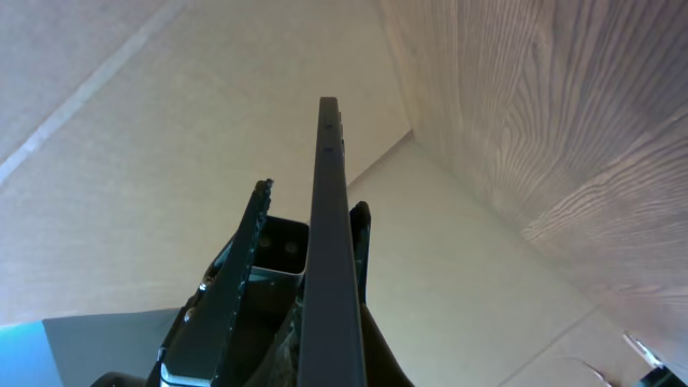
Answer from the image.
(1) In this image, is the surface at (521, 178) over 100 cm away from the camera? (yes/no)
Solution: no
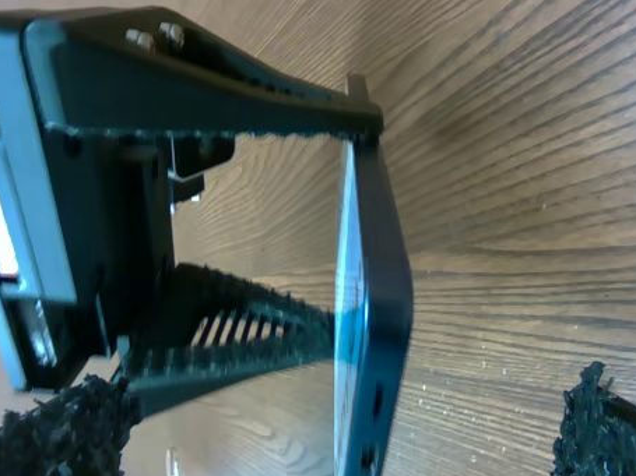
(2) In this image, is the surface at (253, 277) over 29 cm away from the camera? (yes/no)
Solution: yes
